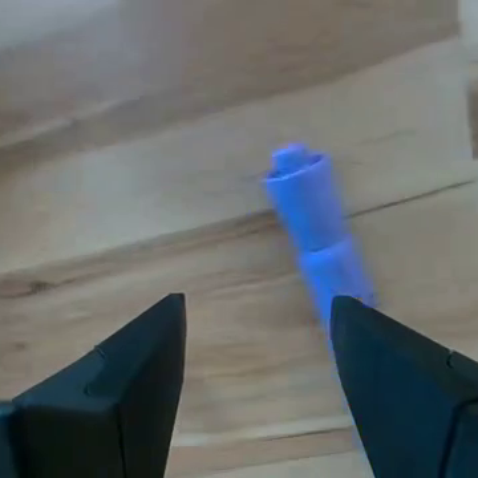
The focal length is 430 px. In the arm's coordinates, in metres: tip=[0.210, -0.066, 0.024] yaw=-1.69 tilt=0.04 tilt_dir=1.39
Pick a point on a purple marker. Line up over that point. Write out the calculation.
Purple marker: pixel (299, 181)
Spot straight below the gripper: (263, 271)
Error right in the image ≈ 0.008 m
Error up in the image ≈ 0.031 m
Image right, in the arm's axes = (cos(yaw), sin(yaw)) = (cos(-1.69), sin(-1.69)) = (-0.119, -0.993)
Image up, in the arm's axes = (-sin(yaw), cos(yaw)) = (0.993, -0.119)
Move = error right * image right + error up * image up = 0.008 * (-0.119, -0.993) + 0.031 * (0.993, -0.119) = (0.030, -0.012) m
New position = tip + move = (0.210, -0.066) + (0.030, -0.012) = (0.240, -0.078) m
Distance to move = sqrt(0.030^2 + (-0.012)^2) = 0.032 m
Lined up already (within 0.02 m)? 0.032 >= 0.02, so no
